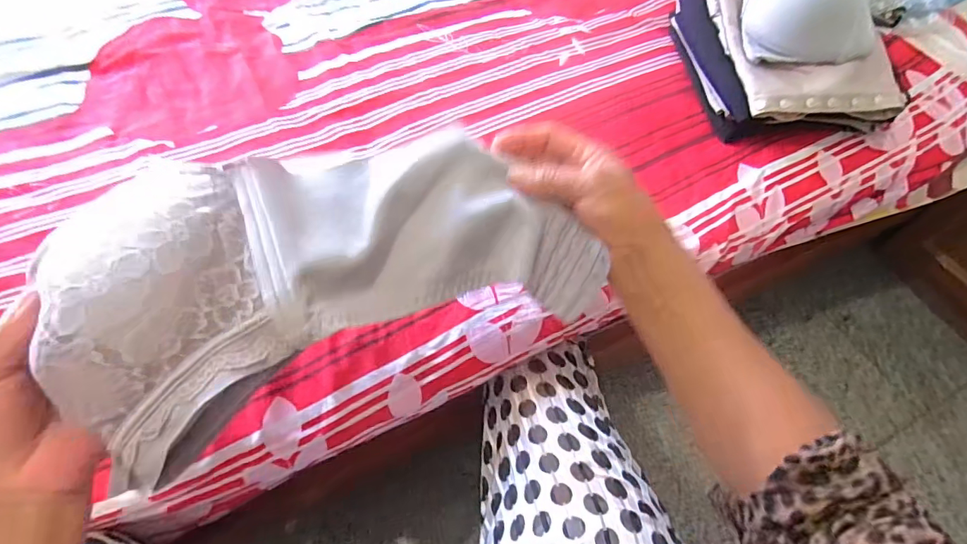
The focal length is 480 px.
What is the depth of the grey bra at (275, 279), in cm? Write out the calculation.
Edge pixels: (50, 403), (551, 203)
Physical size: about 35.2 cm
Apparent size = sqrt((551 - 50)^2 + (403 - 203)^2) = 539 px
Distance = focal length * physical size / apparent size = 480 * 35.2 / 539 = 31.3 cm
